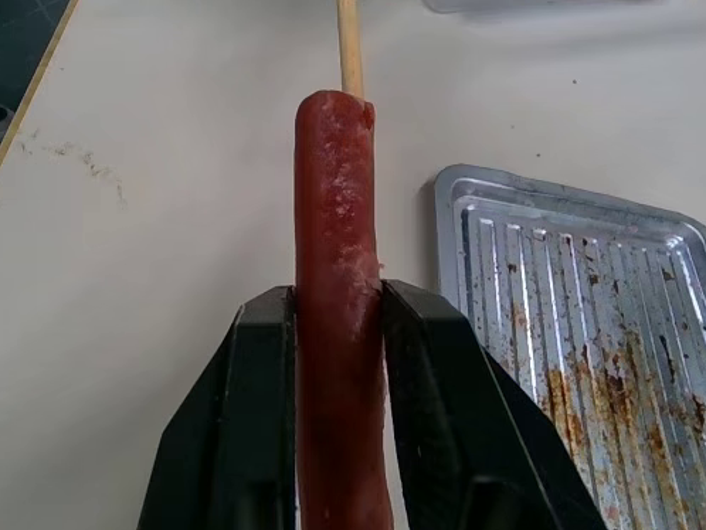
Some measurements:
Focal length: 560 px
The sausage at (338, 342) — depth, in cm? 9.6cm
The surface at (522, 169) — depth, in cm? 26.4cm
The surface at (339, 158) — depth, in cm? 10.4cm
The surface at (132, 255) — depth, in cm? 20.1cm
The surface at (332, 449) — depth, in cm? 9.3cm
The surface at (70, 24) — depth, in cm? 24.8cm
